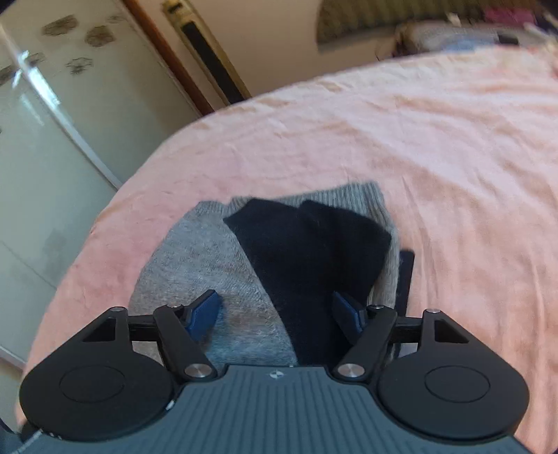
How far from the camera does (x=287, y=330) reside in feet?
0.383

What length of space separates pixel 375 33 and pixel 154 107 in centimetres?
114.0

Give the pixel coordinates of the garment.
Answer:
[314, 251]

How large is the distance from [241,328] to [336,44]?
129.5 centimetres

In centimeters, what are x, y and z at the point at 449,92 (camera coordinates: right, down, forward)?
(23.2, -19.0, 25.2)

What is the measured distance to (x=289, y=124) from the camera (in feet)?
1.229

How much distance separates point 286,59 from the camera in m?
1.072

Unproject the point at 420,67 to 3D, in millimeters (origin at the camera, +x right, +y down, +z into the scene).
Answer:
(257, -297, 339)

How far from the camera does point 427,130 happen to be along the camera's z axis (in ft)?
0.747

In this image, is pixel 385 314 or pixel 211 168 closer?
pixel 385 314

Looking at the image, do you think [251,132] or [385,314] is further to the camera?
[251,132]

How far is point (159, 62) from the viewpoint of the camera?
112.9 cm

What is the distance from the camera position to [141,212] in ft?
1.402

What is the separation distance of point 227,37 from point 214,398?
1423mm

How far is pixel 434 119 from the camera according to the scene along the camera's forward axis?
0.233 m

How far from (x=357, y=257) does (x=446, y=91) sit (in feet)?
0.990

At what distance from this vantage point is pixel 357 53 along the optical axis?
0.976 meters

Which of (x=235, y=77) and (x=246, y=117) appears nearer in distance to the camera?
(x=246, y=117)
